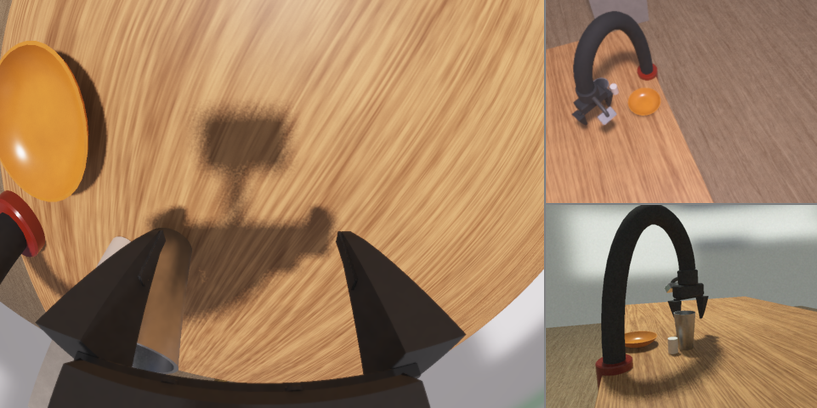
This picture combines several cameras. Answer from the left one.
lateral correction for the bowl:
Left.
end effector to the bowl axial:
5.0 cm.
